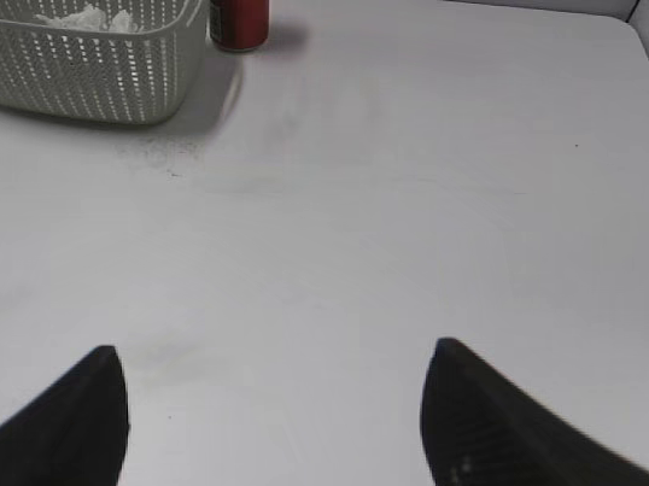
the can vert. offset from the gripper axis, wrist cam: 2.1 inches up
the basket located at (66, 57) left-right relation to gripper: left
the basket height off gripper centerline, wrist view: 1.4 inches up
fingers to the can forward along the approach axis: 17.0 inches
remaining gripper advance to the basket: 13.1 inches
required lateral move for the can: left
